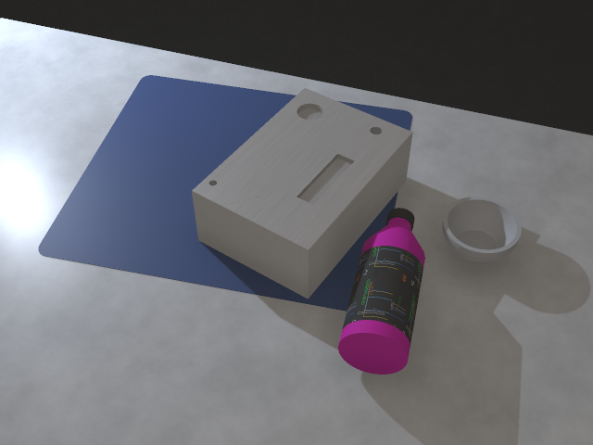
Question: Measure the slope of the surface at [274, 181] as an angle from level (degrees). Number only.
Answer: 0

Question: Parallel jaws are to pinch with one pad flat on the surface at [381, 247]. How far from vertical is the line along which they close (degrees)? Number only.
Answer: 22

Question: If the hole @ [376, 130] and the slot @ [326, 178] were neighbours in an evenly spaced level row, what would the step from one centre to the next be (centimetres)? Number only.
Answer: 10

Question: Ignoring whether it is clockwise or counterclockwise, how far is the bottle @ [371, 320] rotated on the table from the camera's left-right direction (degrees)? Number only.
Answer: 76

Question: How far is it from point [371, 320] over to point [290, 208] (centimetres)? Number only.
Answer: 15

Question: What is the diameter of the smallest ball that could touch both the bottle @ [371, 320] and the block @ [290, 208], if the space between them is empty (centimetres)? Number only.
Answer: 2

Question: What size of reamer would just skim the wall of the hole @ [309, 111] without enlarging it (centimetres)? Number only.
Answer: 3

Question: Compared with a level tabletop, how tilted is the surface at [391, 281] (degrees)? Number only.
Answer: 8

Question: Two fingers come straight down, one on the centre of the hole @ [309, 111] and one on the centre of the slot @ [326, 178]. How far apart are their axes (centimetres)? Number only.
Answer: 12

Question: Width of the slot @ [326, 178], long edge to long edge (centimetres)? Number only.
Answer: 2

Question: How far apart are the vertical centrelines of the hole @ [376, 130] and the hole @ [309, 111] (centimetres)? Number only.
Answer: 8

